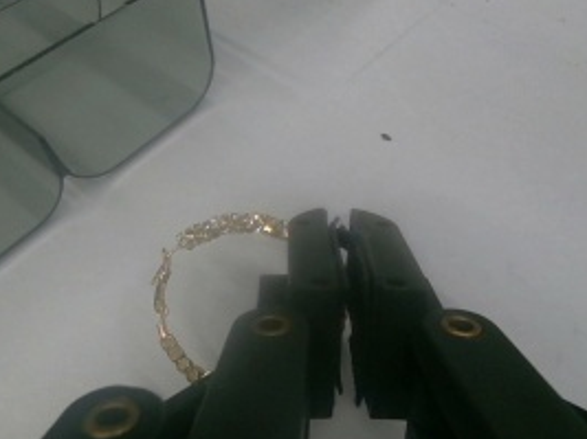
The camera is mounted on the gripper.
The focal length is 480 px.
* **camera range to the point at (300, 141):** 15.4 centimeters
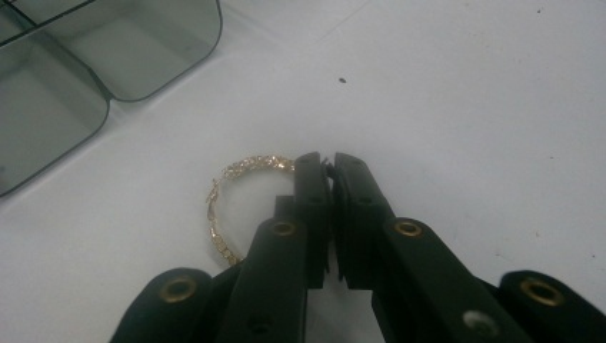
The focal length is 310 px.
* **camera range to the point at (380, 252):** 6.9 centimeters
